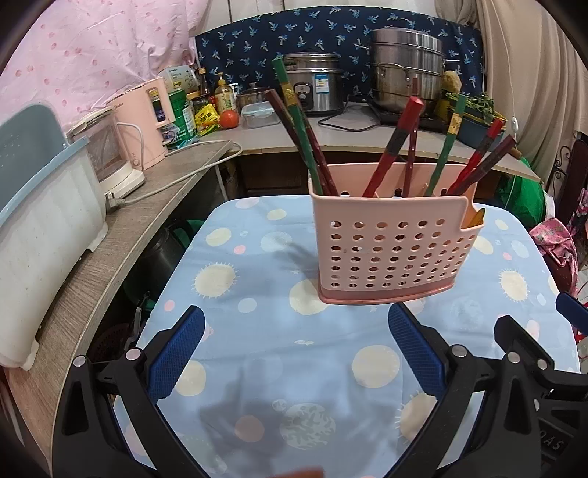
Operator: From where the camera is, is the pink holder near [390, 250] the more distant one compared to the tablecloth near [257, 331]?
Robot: no
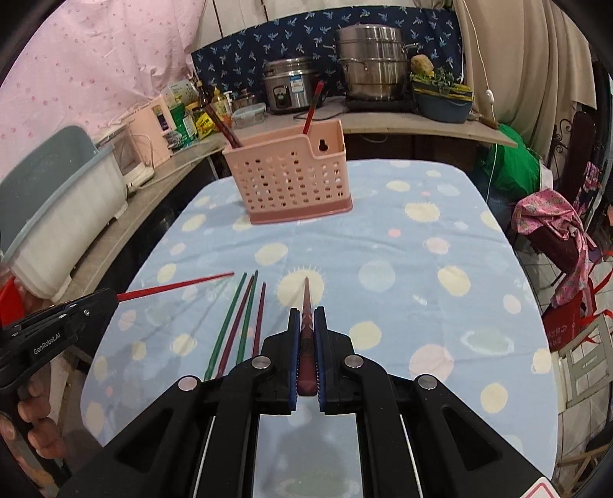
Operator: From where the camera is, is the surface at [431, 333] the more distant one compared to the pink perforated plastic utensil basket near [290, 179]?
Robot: no
